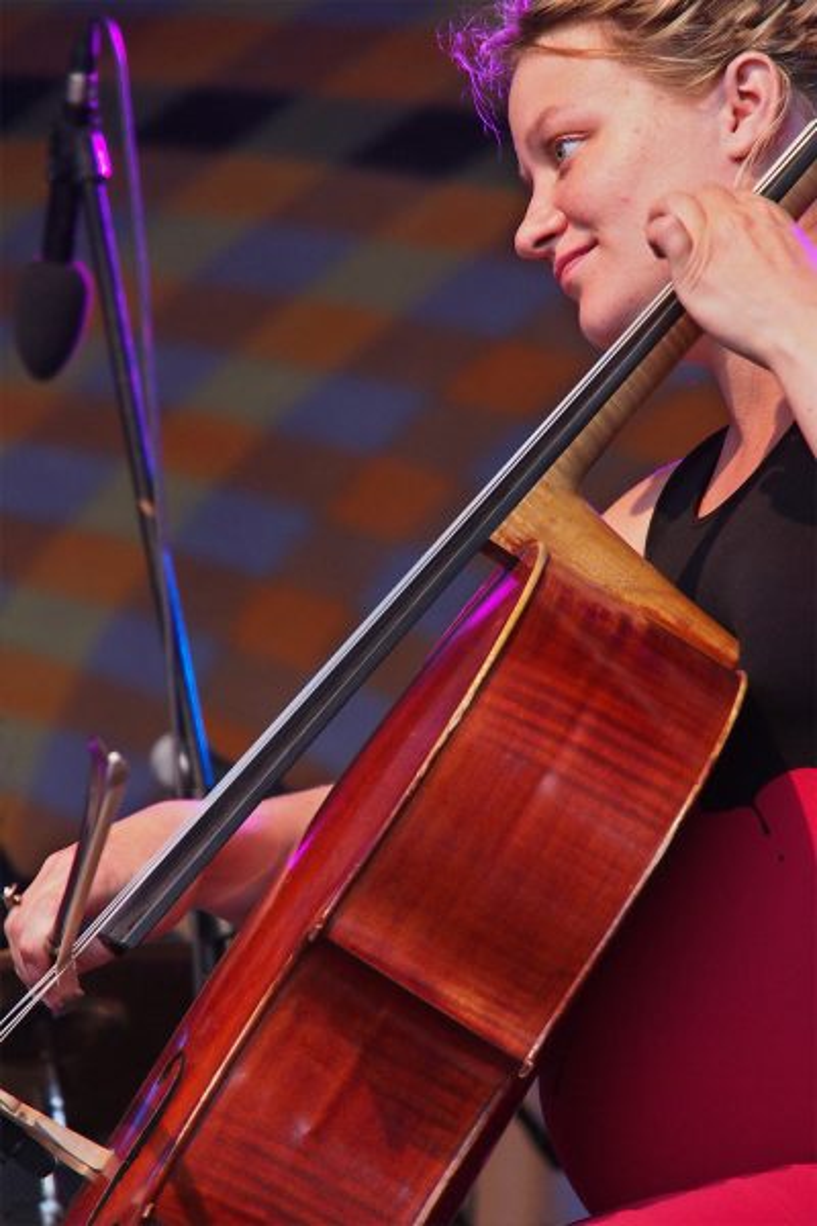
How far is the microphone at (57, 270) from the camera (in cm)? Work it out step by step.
Edge pixels: (98, 24), (23, 368)
True size across the line of sight ≈ 21.7 cm
Size in the image = sqrt((98 - 23)^2 + (368 - 24)^2) = 352 px
Focal length ≈ 7150 px
Distance from the camera = focal length * true size / size in the image = 7150 * 21.7 / 352 = 440.8 cm
